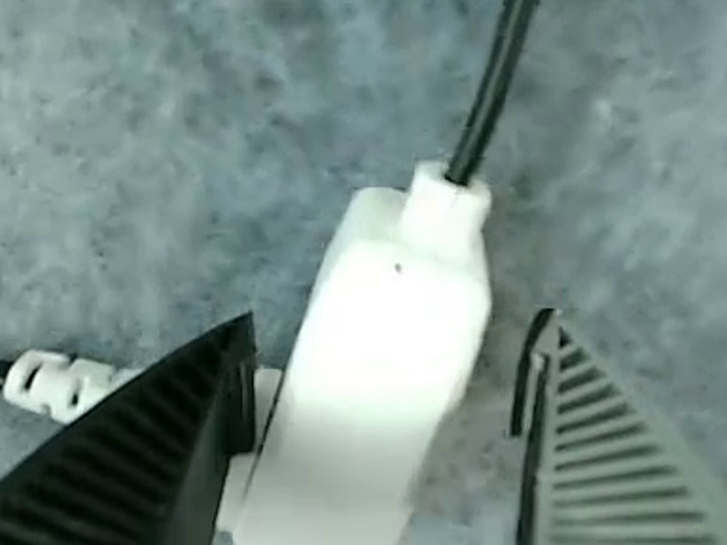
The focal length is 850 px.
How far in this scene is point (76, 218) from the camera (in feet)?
0.403

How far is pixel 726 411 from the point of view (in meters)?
0.136

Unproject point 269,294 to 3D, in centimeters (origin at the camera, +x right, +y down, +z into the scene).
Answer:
(-1.4, 0.3, 12.8)

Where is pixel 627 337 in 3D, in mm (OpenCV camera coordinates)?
(39, 9, 131)

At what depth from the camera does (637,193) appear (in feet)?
0.397

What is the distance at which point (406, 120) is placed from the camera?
0.381 feet

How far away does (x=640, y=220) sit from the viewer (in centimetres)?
12.3

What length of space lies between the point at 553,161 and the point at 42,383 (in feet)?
0.268

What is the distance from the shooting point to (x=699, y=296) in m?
0.128

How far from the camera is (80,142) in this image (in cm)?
11.8

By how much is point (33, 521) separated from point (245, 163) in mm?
54

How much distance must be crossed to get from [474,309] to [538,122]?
0.095 ft

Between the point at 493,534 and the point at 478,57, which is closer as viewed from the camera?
the point at 478,57

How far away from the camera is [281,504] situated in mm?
116

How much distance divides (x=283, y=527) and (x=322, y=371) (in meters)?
0.024

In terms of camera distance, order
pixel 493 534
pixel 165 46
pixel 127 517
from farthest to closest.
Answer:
1. pixel 493 534
2. pixel 165 46
3. pixel 127 517

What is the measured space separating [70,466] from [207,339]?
2.8 cm

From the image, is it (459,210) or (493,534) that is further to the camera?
(493,534)

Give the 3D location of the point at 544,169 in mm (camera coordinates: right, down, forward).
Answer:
(25, -14, 119)

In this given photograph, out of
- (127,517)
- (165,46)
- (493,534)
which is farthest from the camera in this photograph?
(493,534)

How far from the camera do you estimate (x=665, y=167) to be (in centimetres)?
11.9

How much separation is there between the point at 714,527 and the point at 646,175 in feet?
0.161

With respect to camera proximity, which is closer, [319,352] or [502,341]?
[319,352]
